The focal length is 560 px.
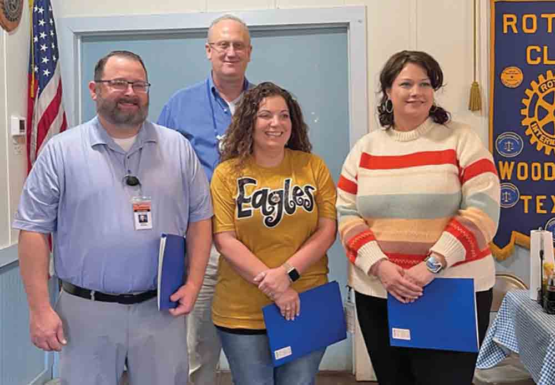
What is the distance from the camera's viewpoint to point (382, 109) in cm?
181

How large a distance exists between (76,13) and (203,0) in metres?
0.70

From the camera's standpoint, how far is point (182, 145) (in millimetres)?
1778

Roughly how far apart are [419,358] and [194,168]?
2.99 feet

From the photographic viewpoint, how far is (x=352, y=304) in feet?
6.23

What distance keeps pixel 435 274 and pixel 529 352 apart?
83 cm

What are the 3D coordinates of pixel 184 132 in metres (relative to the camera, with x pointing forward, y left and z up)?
(2.12, 0.35, 0.23)

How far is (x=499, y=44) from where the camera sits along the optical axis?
294cm

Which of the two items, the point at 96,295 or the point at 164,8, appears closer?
the point at 96,295

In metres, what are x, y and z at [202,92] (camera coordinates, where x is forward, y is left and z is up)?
(2.18, 0.30, 0.39)

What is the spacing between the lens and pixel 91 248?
161 cm

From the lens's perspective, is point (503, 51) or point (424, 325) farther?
point (503, 51)

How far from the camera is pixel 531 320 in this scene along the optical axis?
218 cm

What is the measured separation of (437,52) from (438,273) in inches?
66.2

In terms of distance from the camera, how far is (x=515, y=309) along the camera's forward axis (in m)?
2.38

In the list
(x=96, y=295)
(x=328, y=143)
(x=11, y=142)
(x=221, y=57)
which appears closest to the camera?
(x=96, y=295)

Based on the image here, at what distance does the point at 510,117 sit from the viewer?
117 inches

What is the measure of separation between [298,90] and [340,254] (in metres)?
0.96

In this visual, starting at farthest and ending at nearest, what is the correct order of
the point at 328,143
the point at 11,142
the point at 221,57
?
the point at 328,143 → the point at 11,142 → the point at 221,57

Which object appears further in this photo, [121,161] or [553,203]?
[553,203]

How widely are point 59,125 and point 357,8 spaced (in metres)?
1.69

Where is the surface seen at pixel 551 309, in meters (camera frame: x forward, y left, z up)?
(2.17, -1.07, -0.46)

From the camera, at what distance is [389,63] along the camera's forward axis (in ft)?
5.74
